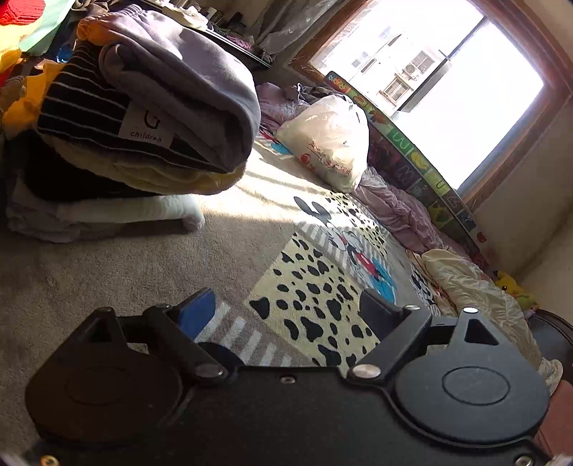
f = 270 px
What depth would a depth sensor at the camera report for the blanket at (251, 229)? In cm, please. 43.5 centimetres
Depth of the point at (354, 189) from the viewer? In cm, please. 104.8 centimetres
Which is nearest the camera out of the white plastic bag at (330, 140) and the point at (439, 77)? The white plastic bag at (330, 140)
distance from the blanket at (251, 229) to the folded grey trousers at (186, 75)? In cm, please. 28.8 centimetres
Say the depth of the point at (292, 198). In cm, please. 67.2 centimetres
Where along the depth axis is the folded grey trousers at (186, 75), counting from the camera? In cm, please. 17.5 centimetres
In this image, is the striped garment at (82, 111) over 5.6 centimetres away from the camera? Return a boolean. True
